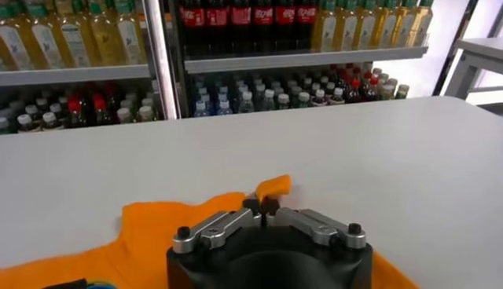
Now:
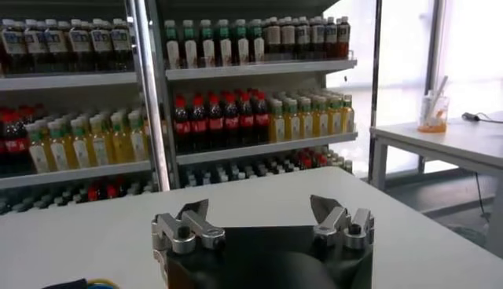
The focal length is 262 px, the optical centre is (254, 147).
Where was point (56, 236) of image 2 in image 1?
out of view
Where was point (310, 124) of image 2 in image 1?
[370, 29]
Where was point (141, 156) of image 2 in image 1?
[135, 56]
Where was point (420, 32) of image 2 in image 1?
out of view
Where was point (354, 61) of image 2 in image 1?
out of view
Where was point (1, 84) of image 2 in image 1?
out of view
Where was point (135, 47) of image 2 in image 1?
out of view
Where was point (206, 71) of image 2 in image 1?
out of view
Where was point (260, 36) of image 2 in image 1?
out of view
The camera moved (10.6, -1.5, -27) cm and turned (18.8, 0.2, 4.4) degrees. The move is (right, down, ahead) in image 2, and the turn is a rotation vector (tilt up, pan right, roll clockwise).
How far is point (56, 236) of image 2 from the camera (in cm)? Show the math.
In image 1: out of view, so can't triangulate
Estimated depth ≈ 45.4 cm
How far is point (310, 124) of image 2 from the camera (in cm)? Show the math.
In image 1: (370, 29)
Lens distortion: small
Without the rotation = (370, 29) rotated by (-18.8, -0.2, -4.4) degrees = (353, 115)
Disparity in x = 353 − 310 = 43 px
Pixels from centre = 353 − 254 = 99 px
Depth = (focal length × move right − pixels from centre × move ahead) / disparity = (262 × 10.6 − 99 × (-27)) / 43 = (2777.2 − (-2673)) / 43 = 5450.2 / 43 = 126.7 cm
